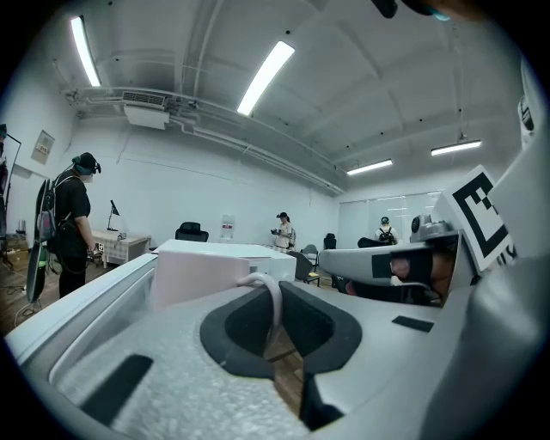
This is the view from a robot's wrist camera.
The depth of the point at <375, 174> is 3.5 m.
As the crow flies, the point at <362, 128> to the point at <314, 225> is 3.1 m.
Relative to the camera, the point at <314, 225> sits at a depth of 4.1 m.
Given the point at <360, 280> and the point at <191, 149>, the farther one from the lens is the point at <191, 149>.
